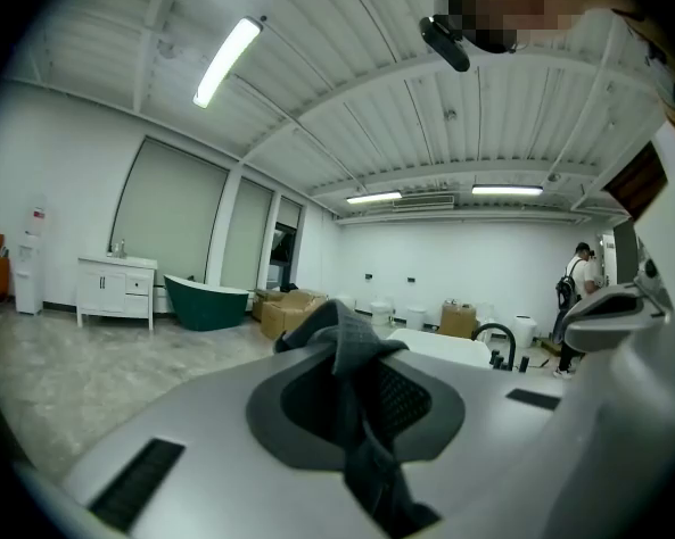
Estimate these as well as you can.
Relative to the camera, the point at (203, 149) sits at a depth of 2.06 meters.
From the camera, the point at (361, 311) is more distant than the point at (280, 143) by 2.28 meters.
The point at (238, 275) sits 3.02 meters from the camera.
